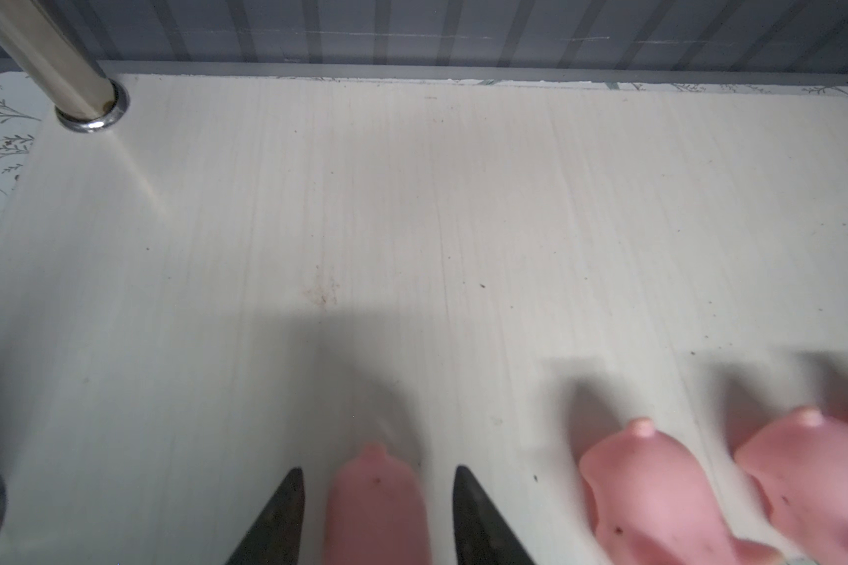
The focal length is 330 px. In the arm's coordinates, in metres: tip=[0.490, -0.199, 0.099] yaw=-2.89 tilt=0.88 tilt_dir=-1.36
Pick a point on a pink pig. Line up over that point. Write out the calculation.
Pink pig: at (669, 542)
Spot straight below the gripper: (375, 489)
Error right in the picture ≈ 0.078 m
Error up in the picture ≈ -0.012 m
Picture right, in the arm's axes = (cos(yaw), sin(yaw)) = (cos(-2.89), sin(-2.89)) = (-0.969, -0.249)
Picture up, in the arm's axes = (-sin(yaw), cos(yaw)) = (0.249, -0.969)
Move = error right × picture right + error up × picture up = 0.078 × (-0.969, -0.249) + (-0.012) × (0.249, -0.969) = (-0.079, -0.008) m
New position = tip + move = (0.490, -0.199) + (-0.079, -0.008) = (0.411, -0.207) m
Distance to move = √((-0.079)² + (-0.008)²) = 0.079 m
Lined up already (within 0.02 m)? 0.079 ≥ 0.02, so no
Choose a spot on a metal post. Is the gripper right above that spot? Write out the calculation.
Metal post: at (46, 48)
Spot straight below the gripper: (375, 489)
Error right in the picture ≈ -0.124 m
Error up in the picture ≈ 0.141 m
Picture right, in the arm's axes = (cos(yaw), sin(yaw)) = (cos(-2.89), sin(-2.89)) = (-0.969, -0.249)
Picture up, in the arm's axes = (-sin(yaw), cos(yaw)) = (0.249, -0.969)
Move = error right × picture right + error up × picture up = -0.124 × (-0.969, -0.249) + 0.141 × (0.249, -0.969) = (0.155, -0.106) m
New position = tip + move = (0.490, -0.199) + (0.155, -0.106) = (0.645, -0.305) m
Distance to move = √(0.155² + (-0.106)²) = 0.188 m
Lined up (within 0.02 m)? 0.188 ≥ 0.02, so no
